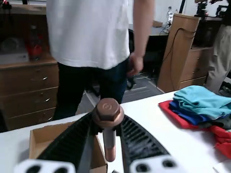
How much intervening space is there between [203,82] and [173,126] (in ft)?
6.813

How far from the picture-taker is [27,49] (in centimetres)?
118.9

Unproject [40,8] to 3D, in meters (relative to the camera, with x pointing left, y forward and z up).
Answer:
(0.478, 1.038, 0.498)

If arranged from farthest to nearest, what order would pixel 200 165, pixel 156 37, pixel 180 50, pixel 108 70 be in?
pixel 156 37, pixel 180 50, pixel 108 70, pixel 200 165

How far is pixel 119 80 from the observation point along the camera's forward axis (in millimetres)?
784

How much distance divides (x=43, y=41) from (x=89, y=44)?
842mm

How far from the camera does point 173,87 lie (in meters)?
2.125

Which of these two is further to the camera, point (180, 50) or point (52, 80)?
point (180, 50)

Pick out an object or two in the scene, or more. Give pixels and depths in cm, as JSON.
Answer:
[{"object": "bolt", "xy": [107, 111], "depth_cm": 11.4}]

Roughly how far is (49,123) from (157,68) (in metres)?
2.282

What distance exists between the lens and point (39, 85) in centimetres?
118.4

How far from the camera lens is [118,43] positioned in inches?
26.38

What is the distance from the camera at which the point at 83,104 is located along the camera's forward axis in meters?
1.831

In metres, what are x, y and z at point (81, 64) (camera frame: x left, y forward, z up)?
(0.137, 0.667, 0.092)

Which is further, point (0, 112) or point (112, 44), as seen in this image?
point (0, 112)

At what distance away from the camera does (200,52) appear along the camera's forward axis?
76.73 inches

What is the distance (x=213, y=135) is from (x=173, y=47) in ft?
5.453

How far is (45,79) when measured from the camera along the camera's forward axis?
118.3cm
